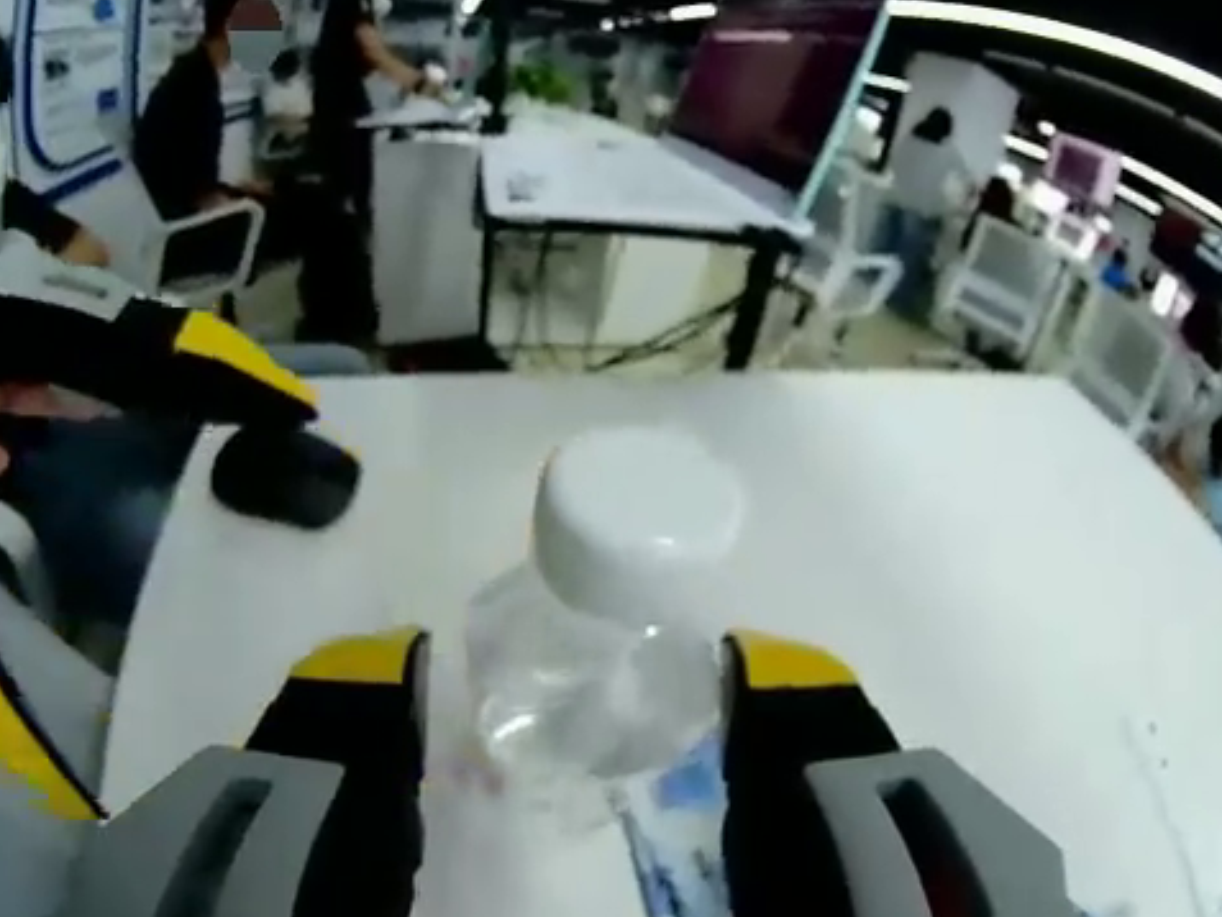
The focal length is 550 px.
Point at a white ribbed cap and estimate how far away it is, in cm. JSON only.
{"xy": [639, 516], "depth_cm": 7.5}
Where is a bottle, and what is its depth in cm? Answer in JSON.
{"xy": [595, 682], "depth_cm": 8.4}
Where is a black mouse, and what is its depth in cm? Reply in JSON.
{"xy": [293, 477], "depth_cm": 27.7}
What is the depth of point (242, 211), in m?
1.175
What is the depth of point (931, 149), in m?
2.539
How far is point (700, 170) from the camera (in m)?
0.550
